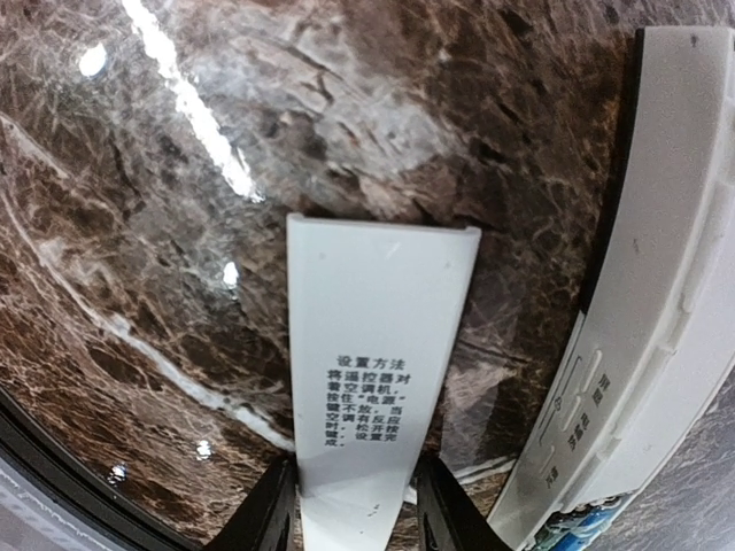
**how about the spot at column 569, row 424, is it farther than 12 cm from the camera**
no

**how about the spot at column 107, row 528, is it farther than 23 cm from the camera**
no

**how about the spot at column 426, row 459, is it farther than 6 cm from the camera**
yes

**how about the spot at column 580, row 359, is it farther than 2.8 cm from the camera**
yes

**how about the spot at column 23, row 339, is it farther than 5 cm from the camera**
yes

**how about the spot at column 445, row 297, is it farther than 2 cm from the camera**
yes

